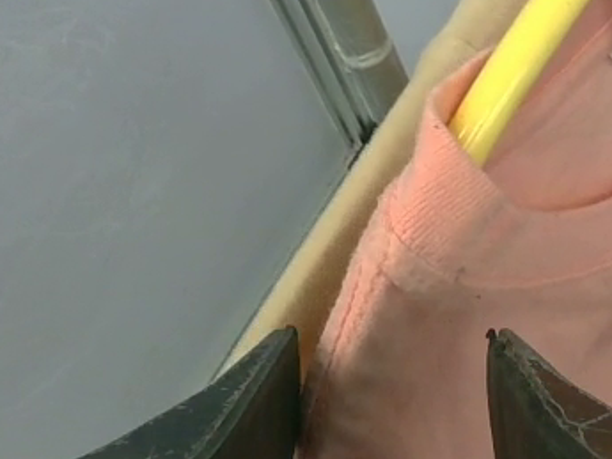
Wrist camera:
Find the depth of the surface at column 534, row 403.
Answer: The surface at column 534, row 403 sits about 9.8 cm away.
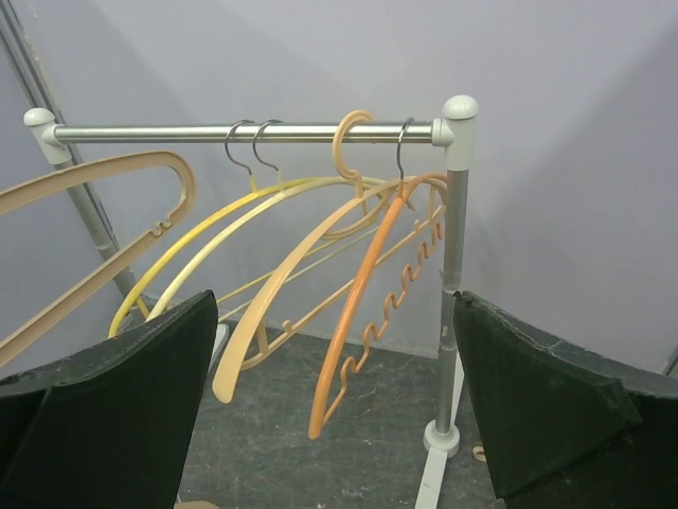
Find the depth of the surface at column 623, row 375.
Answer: The surface at column 623, row 375 sits about 7.4 cm away.
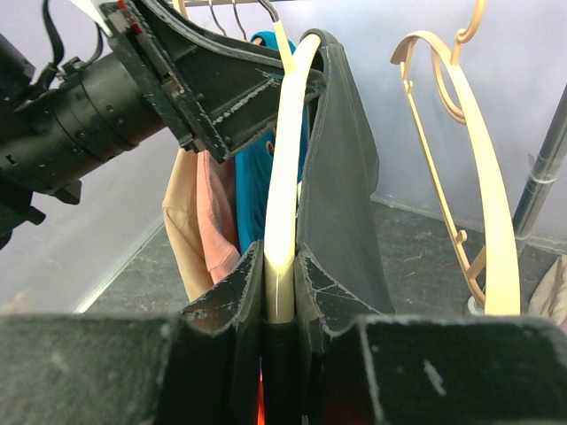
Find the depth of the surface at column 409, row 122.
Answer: The surface at column 409, row 122 sits about 62.9 cm away.
